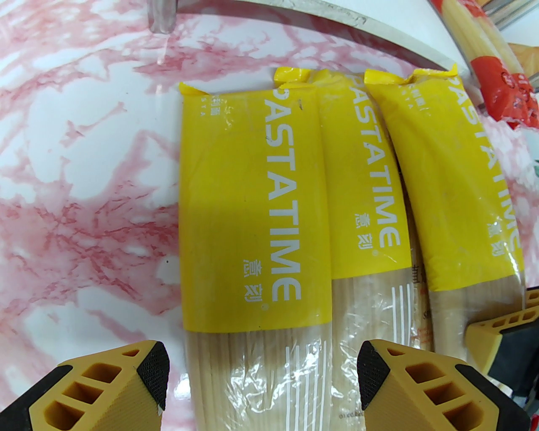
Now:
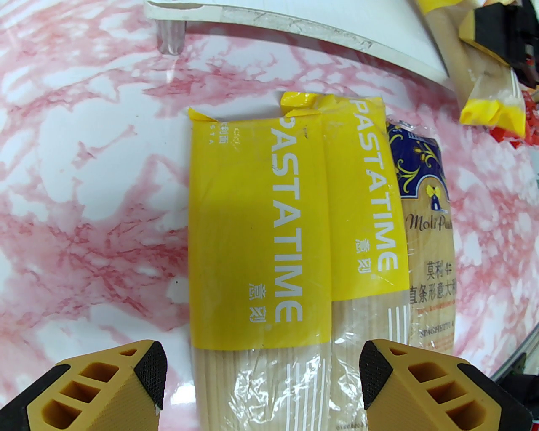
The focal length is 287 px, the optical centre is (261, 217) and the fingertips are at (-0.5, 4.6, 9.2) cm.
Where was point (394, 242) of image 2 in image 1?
[395, 216]
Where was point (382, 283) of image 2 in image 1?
[384, 260]
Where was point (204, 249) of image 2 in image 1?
[195, 225]
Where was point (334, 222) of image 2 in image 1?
[332, 195]
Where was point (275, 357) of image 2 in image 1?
[273, 340]
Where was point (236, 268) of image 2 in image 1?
[229, 244]
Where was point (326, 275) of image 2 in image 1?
[326, 250]
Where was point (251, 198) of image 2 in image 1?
[244, 170]
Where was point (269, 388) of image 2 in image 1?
[267, 374]
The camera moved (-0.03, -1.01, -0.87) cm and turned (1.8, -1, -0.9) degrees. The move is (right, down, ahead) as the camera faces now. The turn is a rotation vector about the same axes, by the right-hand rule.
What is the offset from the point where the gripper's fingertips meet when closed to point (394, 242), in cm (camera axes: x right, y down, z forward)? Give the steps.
Same point in image 1: (395, 216)
Lens distortion: too large to triangulate
Depth ~ 17.7 cm
Right of the camera ~ 9.0 cm
Down from the camera ~ 1.7 cm
Offset = (right, down, depth) - fingertips = (9.0, 1.7, 17.7) - (-0.5, 4.6, 9.2) = (9.5, -2.9, 8.5) cm
Is that point where the fingertips would close? no
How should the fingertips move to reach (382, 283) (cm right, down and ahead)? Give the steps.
Same point in image 1: (384, 260)
Lens distortion: too large to triangulate
Depth ~ 17.1 cm
Right of the camera ~ 7.9 cm
Down from the camera ~ 4.3 cm
Offset = (right, down, depth) - fingertips = (7.9, 4.3, 17.1) - (-0.5, 4.6, 9.2) = (8.4, -0.3, 7.9) cm
Is that point where the fingertips would close? no
